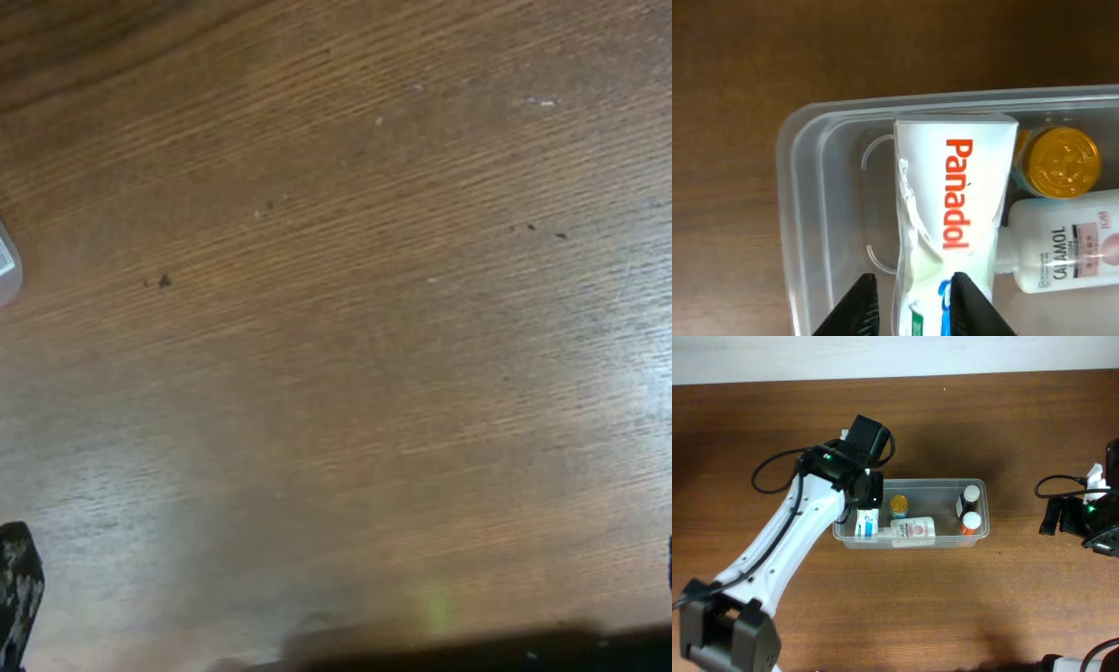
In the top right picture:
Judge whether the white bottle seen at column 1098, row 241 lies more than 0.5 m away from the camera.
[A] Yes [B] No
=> [B] No
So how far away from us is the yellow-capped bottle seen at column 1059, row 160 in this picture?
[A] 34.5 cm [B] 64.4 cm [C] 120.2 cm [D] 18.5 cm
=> [D] 18.5 cm
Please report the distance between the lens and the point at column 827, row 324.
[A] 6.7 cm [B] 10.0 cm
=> [A] 6.7 cm
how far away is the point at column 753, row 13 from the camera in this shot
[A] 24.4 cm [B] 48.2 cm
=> [A] 24.4 cm
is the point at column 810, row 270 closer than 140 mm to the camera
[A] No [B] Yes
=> [A] No
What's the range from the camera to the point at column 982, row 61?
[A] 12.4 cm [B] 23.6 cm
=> [B] 23.6 cm
